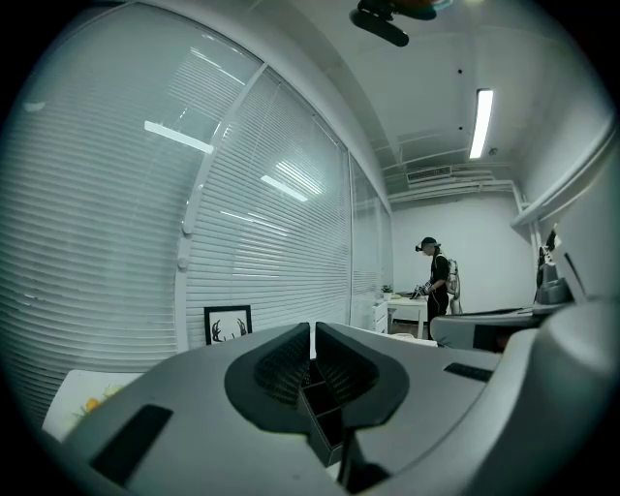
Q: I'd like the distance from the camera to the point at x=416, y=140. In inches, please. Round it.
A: About 77 in.
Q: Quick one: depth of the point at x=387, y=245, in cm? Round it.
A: About 238 cm.
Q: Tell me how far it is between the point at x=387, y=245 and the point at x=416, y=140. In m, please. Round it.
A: About 2.05 m.
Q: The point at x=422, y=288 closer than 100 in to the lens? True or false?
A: True.
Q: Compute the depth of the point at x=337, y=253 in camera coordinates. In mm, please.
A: About 1028 mm.
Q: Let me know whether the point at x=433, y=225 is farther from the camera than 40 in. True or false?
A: True.
